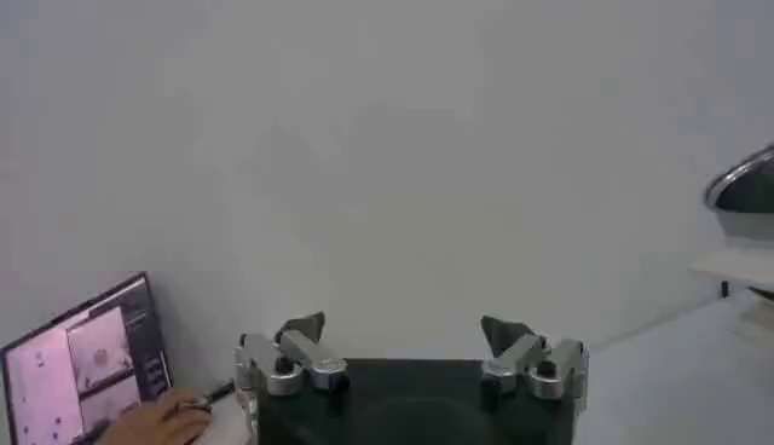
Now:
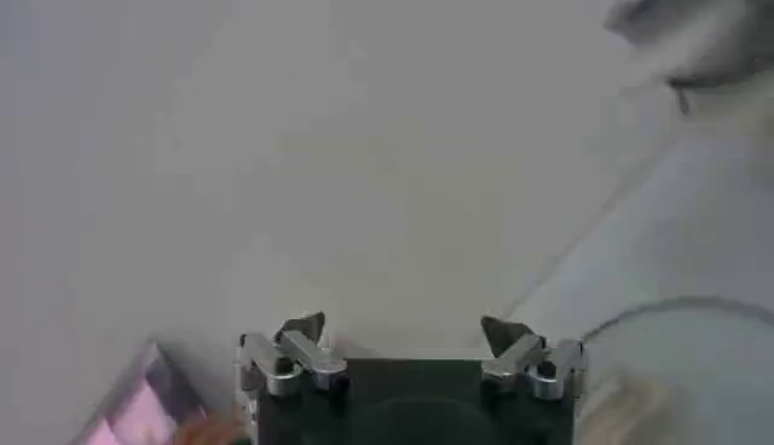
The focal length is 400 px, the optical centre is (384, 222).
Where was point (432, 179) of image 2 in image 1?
[471, 246]
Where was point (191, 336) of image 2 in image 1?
[181, 283]
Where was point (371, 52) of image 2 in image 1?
[471, 109]
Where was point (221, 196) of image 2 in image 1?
[272, 171]
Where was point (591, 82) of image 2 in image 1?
[655, 228]
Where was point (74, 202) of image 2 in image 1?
[135, 114]
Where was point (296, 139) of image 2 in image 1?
[365, 153]
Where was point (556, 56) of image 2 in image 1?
[635, 190]
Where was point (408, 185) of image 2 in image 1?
[446, 241]
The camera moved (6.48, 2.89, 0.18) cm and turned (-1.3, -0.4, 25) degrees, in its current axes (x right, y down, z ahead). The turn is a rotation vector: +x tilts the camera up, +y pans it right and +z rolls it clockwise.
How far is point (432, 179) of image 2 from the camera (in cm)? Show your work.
Match in image 1: (471, 246)
Lens distortion: small
Without the rotation = (471, 246) rotated by (1.3, 0.4, -25) degrees = (474, 198)
Shift in x = 474 - 432 = 42 px
Pixels from centre = 474 - 384 = 90 px
Depth = (focal length · move right - pixels from centre · move ahead) / shift = (400 · 6.48 - 90 · 0.18) / 42 = (2592 - 16.2) / 42 = 2575.8 / 42 = 61.3 cm
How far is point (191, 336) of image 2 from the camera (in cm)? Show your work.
Match in image 1: (181, 283)
Lens distortion: small
Without the rotation = (181, 283) rotated by (1.3, 0.4, -25) degrees = (228, 353)
Shift in x = 228 - 191 = 37 px
Pixels from centre = 228 - 384 = -156 px
Depth = (focal length · move right - pixels from centre · move ahead) / shift = (400 · 6.48 - (-156) · 0.18) / 37 = (2592 - (-28.08)) / 37 = 2620.08 / 37 = 70.8 cm
